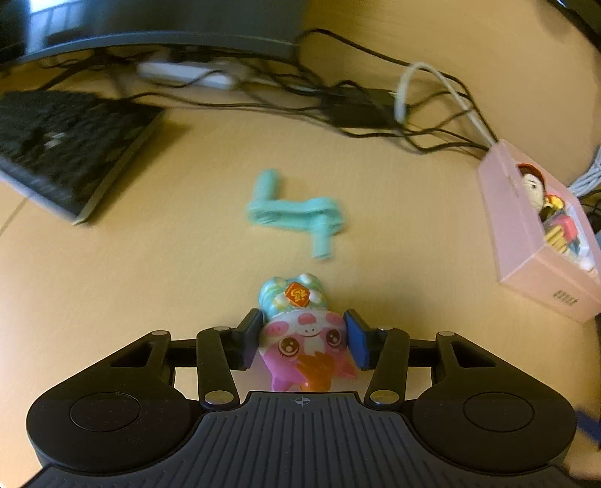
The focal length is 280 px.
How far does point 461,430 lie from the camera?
0.044m

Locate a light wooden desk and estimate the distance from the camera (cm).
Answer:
(150, 285), 16.8 cm

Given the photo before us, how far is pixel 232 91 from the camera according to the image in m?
0.327

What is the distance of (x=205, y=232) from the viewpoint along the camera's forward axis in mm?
200

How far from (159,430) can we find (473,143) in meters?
0.451

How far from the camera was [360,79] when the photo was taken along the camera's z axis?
1.099 ft

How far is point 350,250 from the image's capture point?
0.217 meters

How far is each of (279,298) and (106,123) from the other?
0.729ft

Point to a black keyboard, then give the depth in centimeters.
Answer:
[71,149], 17.4 centimeters

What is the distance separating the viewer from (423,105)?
339 millimetres

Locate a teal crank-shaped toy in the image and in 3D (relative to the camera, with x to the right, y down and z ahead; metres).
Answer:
[296,214], at (-0.005, -0.025, 0.207)

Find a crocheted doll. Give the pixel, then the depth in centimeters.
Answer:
[533,183], 24.5 centimeters

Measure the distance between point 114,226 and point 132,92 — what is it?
0.831ft

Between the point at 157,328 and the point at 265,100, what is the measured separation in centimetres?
29.9

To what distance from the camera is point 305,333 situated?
0.124 metres

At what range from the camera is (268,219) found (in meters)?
0.209

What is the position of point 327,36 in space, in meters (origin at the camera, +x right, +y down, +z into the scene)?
(0.033, -0.282, 0.295)

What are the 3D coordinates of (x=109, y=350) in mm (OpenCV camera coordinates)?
(-122, 64, 137)

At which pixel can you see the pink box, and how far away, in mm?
[518, 225], 221 mm

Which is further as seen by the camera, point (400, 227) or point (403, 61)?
point (403, 61)

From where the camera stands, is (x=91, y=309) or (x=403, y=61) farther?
(x=403, y=61)

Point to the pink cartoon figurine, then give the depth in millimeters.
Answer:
(304,330), 125 millimeters
